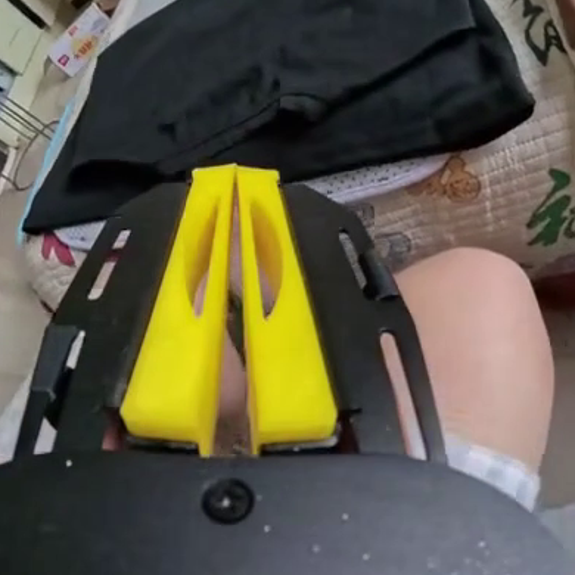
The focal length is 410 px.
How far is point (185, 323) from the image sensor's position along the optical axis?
0.076m

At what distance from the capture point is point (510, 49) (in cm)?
29.0

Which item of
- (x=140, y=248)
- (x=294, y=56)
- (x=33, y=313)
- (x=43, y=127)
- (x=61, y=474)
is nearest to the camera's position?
(x=61, y=474)

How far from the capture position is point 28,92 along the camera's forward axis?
2.091 meters

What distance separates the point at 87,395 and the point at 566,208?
0.400 m

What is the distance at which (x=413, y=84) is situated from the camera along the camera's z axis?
0.320 meters

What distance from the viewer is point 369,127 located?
335mm

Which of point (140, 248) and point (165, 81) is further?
point (165, 81)

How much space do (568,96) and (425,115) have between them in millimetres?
128

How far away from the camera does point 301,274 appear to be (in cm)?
8.7

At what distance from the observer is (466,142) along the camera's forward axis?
308mm

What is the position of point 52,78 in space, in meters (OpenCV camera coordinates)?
(-1.433, -1.213, 2.029)

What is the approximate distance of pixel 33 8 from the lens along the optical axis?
2024 mm

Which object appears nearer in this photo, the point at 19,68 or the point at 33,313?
the point at 33,313

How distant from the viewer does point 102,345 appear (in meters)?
0.071

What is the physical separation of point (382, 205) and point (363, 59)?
0.450 ft

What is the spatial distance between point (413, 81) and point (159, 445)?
13.73 inches

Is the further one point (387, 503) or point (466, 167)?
point (466, 167)

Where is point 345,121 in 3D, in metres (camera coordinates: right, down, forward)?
(0.053, -0.142, 0.342)

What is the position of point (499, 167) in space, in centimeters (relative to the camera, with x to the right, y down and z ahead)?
(18.2, -9.2, 32.0)

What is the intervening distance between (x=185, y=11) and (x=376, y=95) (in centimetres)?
37.4

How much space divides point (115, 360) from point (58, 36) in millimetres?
3152

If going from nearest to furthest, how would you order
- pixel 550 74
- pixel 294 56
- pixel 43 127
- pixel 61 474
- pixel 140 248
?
1. pixel 61 474
2. pixel 140 248
3. pixel 550 74
4. pixel 294 56
5. pixel 43 127
